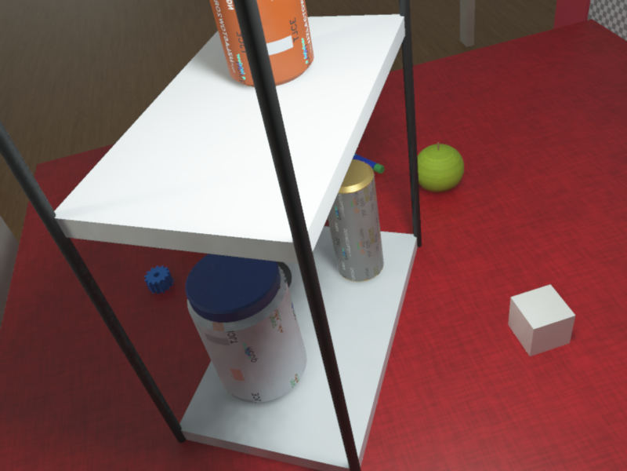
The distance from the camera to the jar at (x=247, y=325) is 48.9cm.
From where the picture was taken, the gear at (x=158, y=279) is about 71.4cm away.
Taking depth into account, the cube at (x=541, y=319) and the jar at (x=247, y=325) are 27.5cm apart.
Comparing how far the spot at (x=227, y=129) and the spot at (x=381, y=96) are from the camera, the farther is the spot at (x=381, y=96).
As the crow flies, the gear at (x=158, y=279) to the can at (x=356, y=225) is 26.4cm.
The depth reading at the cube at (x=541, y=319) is 55.6cm.
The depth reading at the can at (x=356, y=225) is 60.1cm.
